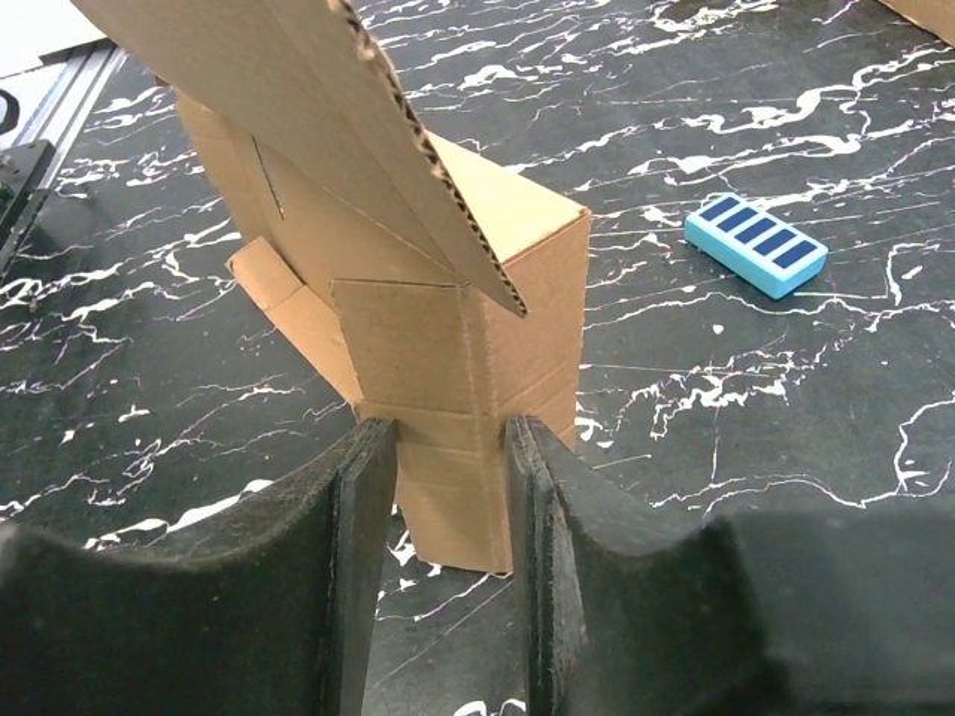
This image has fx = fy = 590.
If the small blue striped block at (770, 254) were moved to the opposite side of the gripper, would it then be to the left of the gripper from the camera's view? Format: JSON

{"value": "yes"}

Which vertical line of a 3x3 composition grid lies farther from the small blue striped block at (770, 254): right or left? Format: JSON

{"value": "left"}

